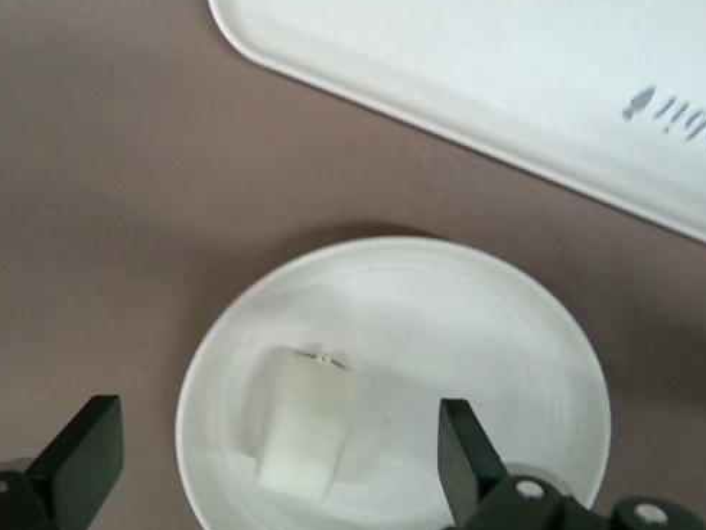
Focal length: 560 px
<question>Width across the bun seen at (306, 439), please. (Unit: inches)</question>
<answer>1.4 inches</answer>
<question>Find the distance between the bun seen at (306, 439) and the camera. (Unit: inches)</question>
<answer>9.8 inches</answer>
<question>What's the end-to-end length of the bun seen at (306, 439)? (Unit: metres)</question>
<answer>0.064 metres</answer>
